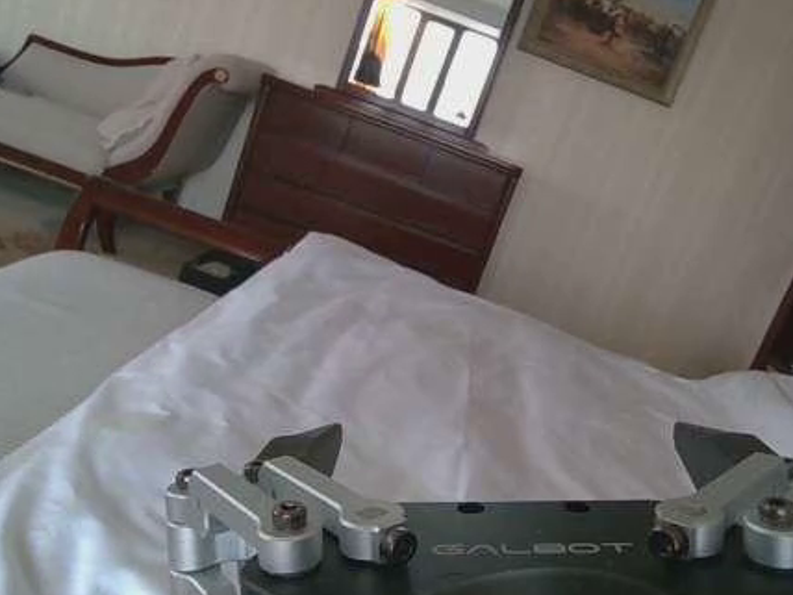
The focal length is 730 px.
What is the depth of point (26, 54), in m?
3.37
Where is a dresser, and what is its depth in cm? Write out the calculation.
Pixel: (332, 164)
Edge pixels: (244, 146), (501, 218)
Span in the image = sqrt((501 - 244)**2 + (218 - 146)**2) = 267 px
Actual span ~ 115.3 cm
Depth = focal length * actual span / span in the image = 730 * 115.3 / 267 = 315.2 cm
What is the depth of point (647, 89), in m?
3.58
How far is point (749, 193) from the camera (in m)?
3.71
